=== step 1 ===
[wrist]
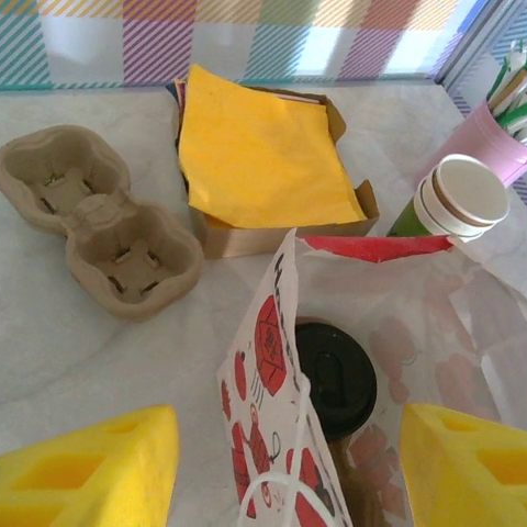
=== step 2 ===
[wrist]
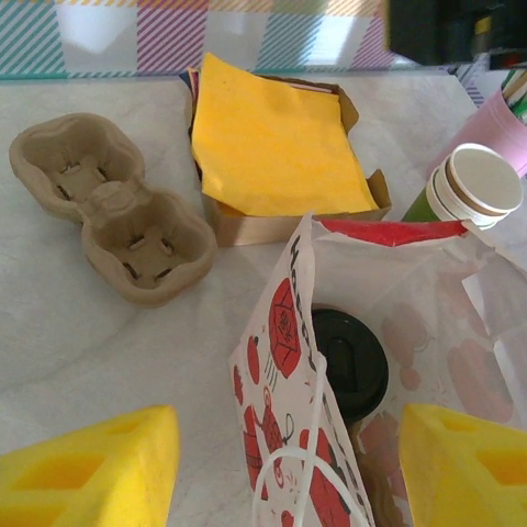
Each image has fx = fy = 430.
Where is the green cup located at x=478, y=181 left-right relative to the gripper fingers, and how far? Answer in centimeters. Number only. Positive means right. +19.7
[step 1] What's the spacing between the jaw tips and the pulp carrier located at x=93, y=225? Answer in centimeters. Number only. 34.7
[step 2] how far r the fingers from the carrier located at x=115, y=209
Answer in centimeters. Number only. 35.0
